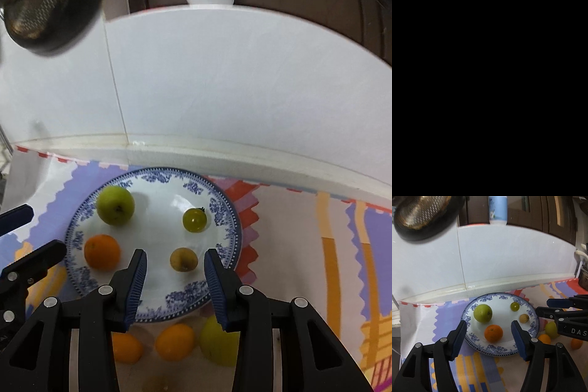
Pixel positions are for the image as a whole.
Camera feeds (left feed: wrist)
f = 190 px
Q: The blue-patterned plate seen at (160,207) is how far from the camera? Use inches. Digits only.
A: 10.0
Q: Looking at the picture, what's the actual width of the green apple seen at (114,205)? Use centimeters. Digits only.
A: 4.9
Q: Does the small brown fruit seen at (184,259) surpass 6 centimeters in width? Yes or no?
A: no
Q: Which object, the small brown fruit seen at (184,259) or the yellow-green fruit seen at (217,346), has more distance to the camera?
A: small brown fruit
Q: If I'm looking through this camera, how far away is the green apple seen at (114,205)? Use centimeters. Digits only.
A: 21.5
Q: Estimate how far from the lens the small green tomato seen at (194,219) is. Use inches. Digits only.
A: 8.3
